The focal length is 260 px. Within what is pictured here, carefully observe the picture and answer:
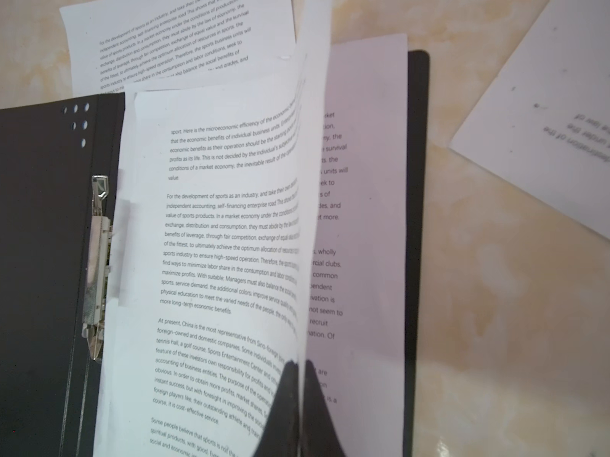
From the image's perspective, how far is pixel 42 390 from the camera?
0.677 ft

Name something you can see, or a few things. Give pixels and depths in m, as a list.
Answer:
- top sheet (211,237): 0.172 m

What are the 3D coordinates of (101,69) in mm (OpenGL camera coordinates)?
(-176, 130, -217)

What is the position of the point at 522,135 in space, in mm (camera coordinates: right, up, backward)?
(108, 43, -130)

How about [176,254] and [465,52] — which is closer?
[465,52]

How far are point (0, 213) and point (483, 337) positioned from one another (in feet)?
1.325

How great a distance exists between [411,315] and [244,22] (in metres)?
0.209

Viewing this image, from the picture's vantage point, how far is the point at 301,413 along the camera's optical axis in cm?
7.0

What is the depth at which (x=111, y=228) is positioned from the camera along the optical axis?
19.7 centimetres

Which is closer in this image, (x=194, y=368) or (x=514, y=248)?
(x=514, y=248)

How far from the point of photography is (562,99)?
0.127 metres

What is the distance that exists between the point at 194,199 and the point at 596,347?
0.226 metres

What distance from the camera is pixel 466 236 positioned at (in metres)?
0.134

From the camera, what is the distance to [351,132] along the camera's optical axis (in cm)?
15.3

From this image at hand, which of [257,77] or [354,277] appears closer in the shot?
[354,277]

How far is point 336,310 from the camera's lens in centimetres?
14.7

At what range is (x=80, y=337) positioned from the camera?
199 millimetres

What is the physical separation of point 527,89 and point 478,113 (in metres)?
0.023
